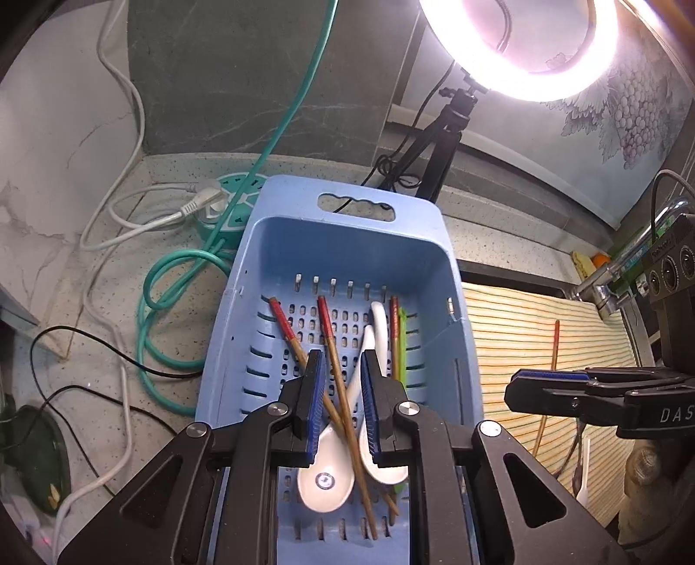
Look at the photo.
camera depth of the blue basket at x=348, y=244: 9.3 inches
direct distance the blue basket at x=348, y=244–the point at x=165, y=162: 12.4 inches
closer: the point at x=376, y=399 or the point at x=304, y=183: the point at x=376, y=399
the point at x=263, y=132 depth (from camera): 11.8 inches
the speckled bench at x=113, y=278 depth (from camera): 9.0 inches
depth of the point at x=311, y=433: 2.9 inches
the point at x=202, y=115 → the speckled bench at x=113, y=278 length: 9.3 inches
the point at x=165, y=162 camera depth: 11.9 inches
